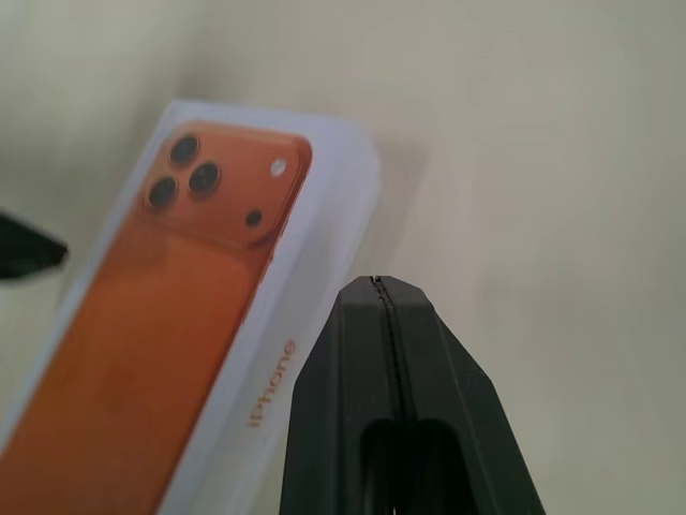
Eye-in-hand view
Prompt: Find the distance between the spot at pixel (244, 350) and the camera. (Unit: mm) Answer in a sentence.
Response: The depth at the spot at pixel (244, 350) is 117 millimeters.

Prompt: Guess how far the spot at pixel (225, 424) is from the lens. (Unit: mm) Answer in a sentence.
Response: From where the picture was taken, the spot at pixel (225, 424) is about 114 millimeters away.

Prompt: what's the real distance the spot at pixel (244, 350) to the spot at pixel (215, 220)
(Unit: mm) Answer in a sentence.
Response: The spot at pixel (215, 220) lies at a distance from the spot at pixel (244, 350) of about 43 millimeters.

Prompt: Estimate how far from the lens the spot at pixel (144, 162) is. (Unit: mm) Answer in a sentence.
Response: From the viewpoint of this photo, the spot at pixel (144, 162) is 155 millimeters away.

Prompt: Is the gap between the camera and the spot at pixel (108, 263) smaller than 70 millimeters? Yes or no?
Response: No.

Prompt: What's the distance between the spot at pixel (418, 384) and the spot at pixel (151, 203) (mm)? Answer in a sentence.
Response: Measured point to point, the spot at pixel (418, 384) and the spot at pixel (151, 203) are 123 millimeters apart.

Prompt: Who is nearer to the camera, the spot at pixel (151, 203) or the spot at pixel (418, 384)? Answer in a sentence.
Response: From the camera's viewpoint, the closer of the spot at pixel (151, 203) and the spot at pixel (418, 384) is the spot at pixel (418, 384).

